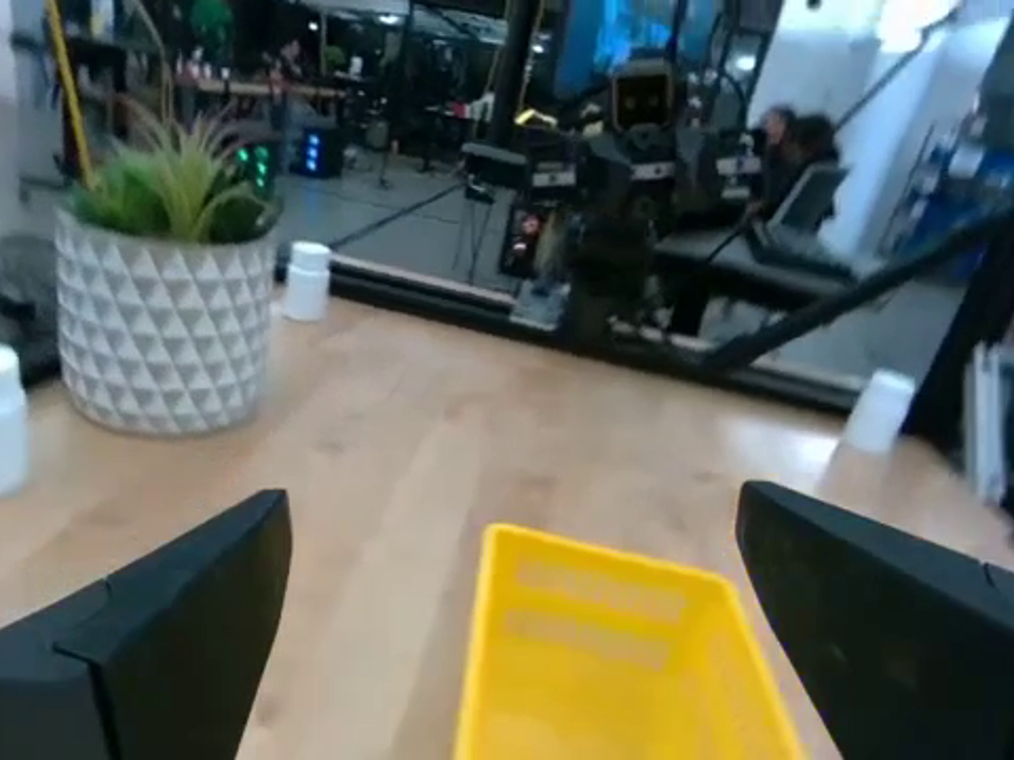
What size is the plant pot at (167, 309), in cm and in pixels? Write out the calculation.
Real span ≈ 12.3 cm
Edges: (61, 320), (269, 332)
Span in pixels = sqrt((269 - 61)^2 + (332 - 320)^2) = 208 px
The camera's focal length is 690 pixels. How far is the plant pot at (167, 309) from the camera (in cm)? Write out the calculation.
Depth = focal length * real span / span in pixels = 690 * 12.3 / 208 = 40.8 cm
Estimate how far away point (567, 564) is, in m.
0.306
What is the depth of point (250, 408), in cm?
47.2
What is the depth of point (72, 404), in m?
0.445
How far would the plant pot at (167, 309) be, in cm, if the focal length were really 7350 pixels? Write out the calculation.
Depth = focal length * real span / span in pixels = 7350 * 12.3 / 208 = 434.6 cm
